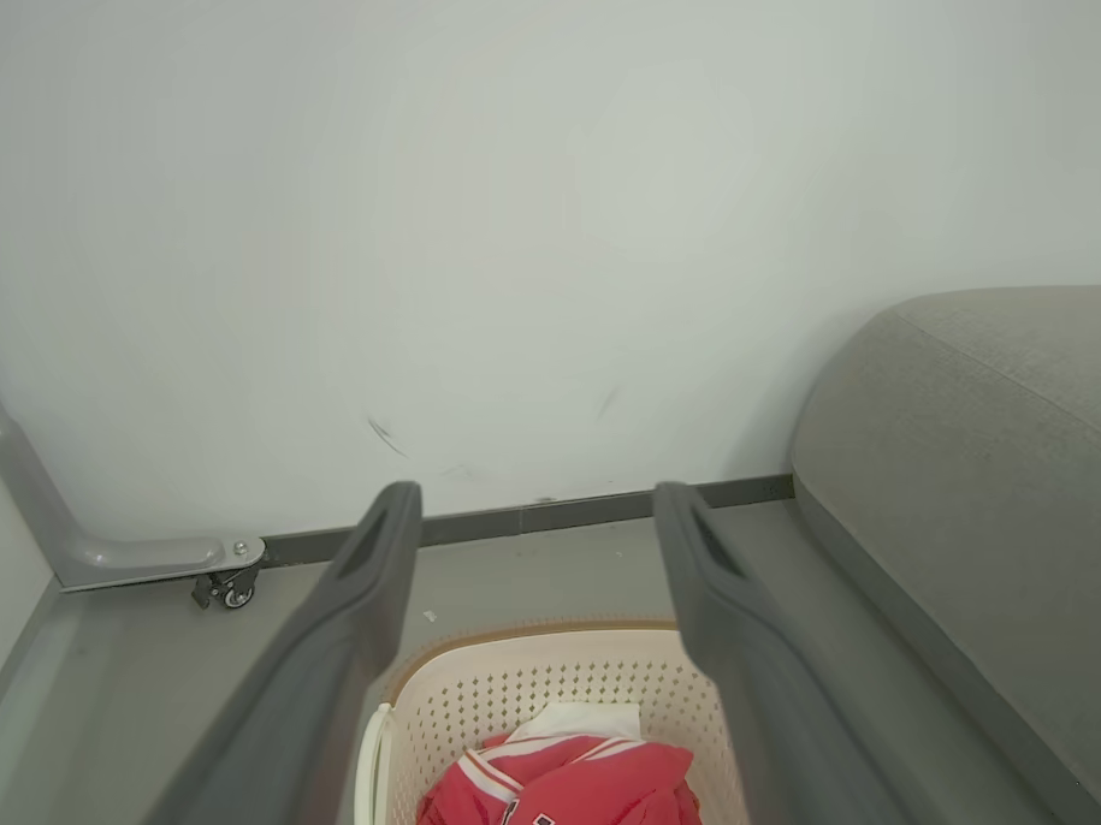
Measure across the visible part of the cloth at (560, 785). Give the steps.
True size ≈ 19.8 cm
Opposite edges: (436, 785), (686, 785)
Size in pixels = 686 − 436 = 250 px
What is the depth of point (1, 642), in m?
0.50
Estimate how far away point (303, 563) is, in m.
0.73
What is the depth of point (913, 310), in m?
0.60
